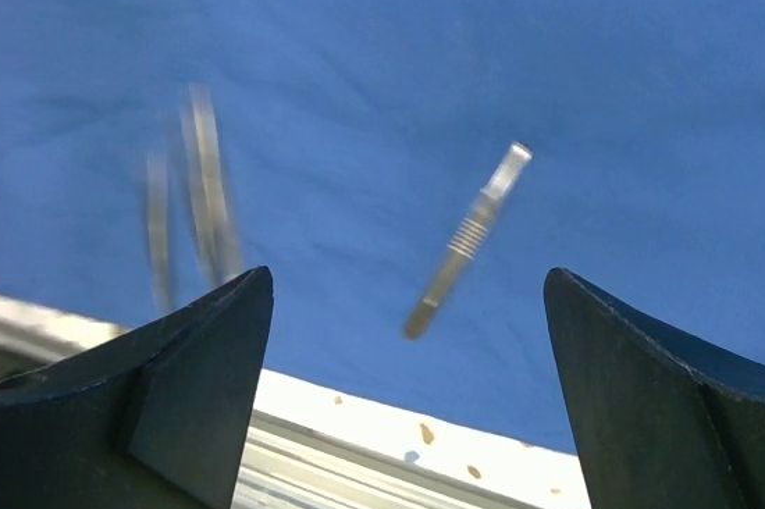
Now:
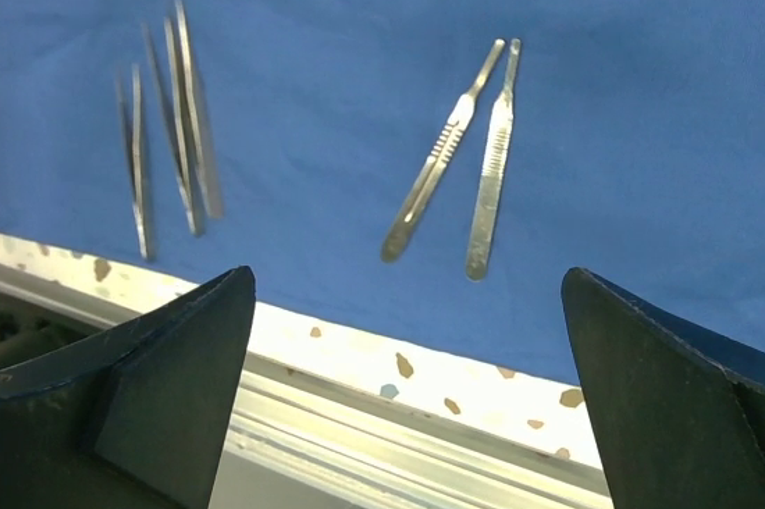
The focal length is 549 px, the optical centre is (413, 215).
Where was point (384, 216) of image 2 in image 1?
[405, 298]
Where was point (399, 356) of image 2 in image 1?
[423, 426]
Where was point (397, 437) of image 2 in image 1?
[417, 498]
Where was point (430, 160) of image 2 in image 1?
[450, 248]
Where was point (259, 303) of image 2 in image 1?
[279, 371]
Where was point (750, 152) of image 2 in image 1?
out of view
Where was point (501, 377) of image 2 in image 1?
[521, 447]
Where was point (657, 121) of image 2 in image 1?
[676, 225]
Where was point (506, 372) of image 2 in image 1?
[526, 444]
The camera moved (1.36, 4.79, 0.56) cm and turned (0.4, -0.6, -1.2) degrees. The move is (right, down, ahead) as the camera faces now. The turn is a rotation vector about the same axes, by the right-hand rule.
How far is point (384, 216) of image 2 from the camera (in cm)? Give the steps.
In image 1: (405, 298)
Lens distortion: small
With the camera's turn undone = (405, 298) rotated by (-0.4, 0.6, 1.2) degrees = (409, 302)
Parallax in y = 302 - 216 = 86 px
Pixels from centre = 302 - 215 = 87 px
Depth = (focal length * move down - pixels from centre * move ahead) / parallax = (549 * 4.79 - 87 * 0.56) / 86 = (2629.71 - 48.72) / 86 = 2580.99 / 86 = 30.0 cm
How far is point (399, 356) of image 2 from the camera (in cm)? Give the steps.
In image 1: (423, 426)
Lens distortion: small
With the camera's turn undone = (423, 426) rotated by (-0.4, 0.6, 1.2) degrees = (424, 431)
Parallax in y = 431 - 356 = 75 px
Pixels from centre = 431 - 215 = 216 px
Depth = (focal length * move down - pixels from centre * move ahead) / parallax = (549 * 4.79 - 216 * 0.56) / 75 = (2629.71 - 120.96) / 75 = 2508.75 / 75 = 33.5 cm
